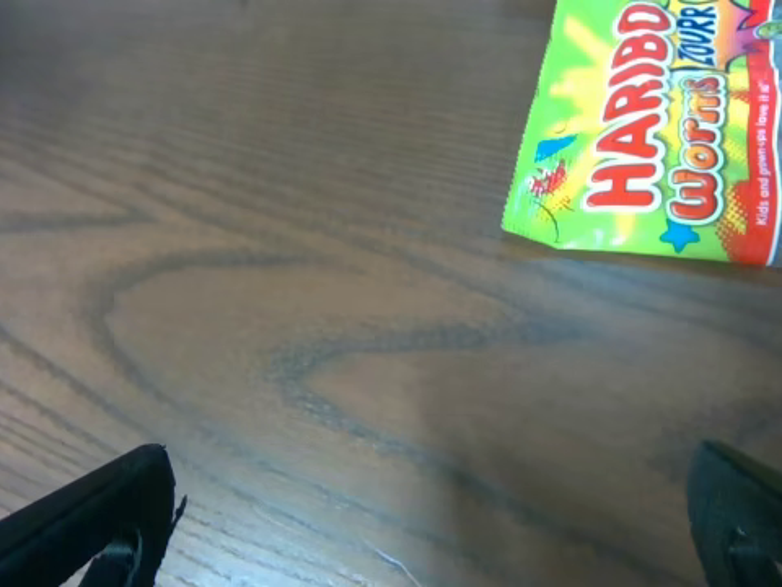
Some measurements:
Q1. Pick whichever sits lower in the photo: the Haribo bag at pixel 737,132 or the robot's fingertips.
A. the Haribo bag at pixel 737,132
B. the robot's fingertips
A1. B

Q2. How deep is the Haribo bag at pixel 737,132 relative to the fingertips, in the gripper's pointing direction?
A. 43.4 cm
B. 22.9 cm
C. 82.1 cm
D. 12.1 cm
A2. D

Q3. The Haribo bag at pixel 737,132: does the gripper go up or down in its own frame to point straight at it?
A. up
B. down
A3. A

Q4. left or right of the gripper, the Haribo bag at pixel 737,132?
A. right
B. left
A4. A

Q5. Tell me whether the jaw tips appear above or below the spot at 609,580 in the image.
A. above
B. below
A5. A

